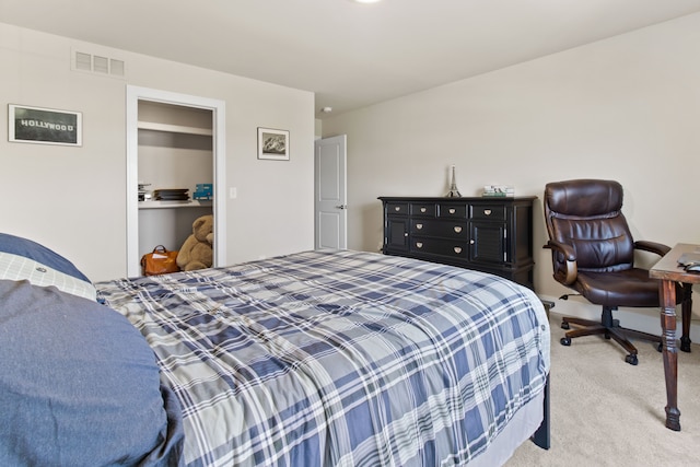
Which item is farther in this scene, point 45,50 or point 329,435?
point 45,50

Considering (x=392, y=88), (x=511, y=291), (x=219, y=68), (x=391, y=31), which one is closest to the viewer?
(x=511, y=291)

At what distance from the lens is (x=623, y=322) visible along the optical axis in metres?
3.15

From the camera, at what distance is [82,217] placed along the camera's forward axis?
3160mm

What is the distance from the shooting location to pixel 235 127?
3.97 meters

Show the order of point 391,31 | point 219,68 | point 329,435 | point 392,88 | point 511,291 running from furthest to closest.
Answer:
point 392,88 > point 219,68 > point 391,31 > point 511,291 > point 329,435

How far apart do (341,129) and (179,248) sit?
2886 mm

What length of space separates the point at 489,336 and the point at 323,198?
451cm

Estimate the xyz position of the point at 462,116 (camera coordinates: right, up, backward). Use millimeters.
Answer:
(1241, 1296, -4164)

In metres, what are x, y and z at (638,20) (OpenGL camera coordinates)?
(2.16, 1.59, -2.81)

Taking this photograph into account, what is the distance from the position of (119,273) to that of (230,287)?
226cm

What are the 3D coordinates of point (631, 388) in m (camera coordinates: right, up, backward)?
(1.62, -0.89, -2.16)

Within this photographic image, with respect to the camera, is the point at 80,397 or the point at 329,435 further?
the point at 329,435

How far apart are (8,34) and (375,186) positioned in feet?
12.8

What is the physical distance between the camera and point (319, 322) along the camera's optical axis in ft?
3.97

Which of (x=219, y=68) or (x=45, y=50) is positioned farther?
(x=219, y=68)

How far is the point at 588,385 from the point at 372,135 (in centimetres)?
395

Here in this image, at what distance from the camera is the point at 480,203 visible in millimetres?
3506

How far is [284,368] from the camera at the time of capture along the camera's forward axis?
2.97ft

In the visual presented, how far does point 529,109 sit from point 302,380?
3646 millimetres

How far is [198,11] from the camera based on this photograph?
262cm

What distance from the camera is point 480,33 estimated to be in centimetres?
297

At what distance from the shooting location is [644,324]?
3045mm
